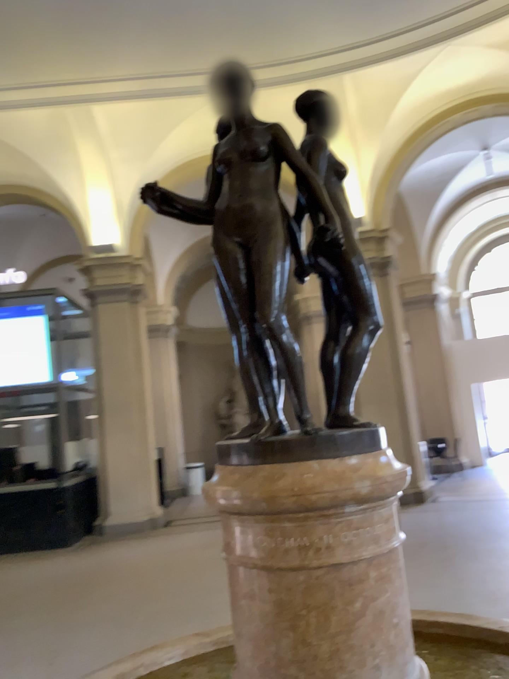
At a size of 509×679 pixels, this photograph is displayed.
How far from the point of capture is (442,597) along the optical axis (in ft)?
7.73

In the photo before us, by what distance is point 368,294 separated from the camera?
5.00ft

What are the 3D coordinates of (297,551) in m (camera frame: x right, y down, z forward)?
(0.09, 0.48, 1.28)

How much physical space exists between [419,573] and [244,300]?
6.60 feet

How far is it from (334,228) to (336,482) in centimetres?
66

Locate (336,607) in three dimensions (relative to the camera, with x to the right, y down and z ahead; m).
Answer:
(0.18, 0.59, 1.25)

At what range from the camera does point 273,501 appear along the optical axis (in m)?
1.27

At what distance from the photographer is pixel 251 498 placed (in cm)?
129

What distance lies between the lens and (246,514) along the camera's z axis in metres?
1.33

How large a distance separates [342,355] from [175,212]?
592mm

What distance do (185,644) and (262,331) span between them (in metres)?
1.51

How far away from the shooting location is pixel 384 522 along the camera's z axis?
1.35 metres

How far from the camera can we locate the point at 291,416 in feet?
4.53

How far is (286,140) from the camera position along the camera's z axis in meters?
1.47

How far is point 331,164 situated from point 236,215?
0.33 m

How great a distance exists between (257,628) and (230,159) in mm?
1137

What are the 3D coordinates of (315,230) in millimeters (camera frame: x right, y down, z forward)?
(161, -287, 1533)

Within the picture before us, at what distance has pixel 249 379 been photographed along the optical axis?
1.53 m
